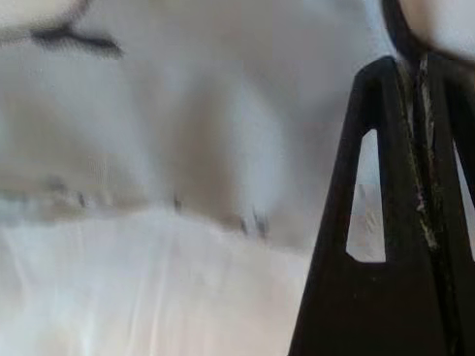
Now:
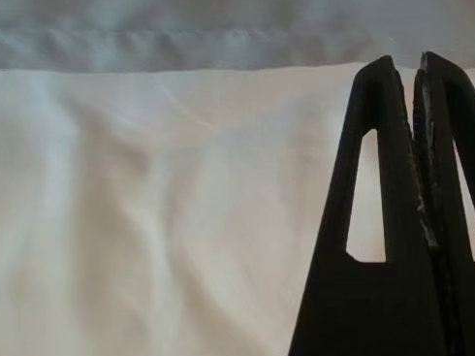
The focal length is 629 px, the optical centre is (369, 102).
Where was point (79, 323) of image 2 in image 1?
out of view
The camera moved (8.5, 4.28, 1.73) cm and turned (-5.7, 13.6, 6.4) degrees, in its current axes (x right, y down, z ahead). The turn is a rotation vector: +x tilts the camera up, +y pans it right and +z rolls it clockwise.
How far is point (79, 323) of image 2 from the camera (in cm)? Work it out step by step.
In image 1: out of view, so can't triangulate
Depth: about 20.6 cm
